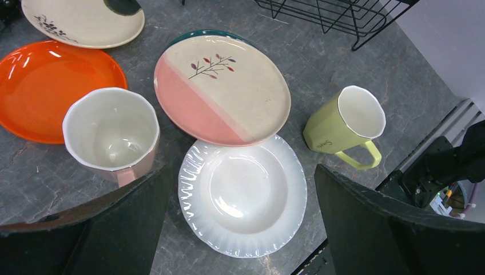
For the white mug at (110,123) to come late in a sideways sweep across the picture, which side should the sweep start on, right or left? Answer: right
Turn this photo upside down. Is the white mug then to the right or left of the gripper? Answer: right
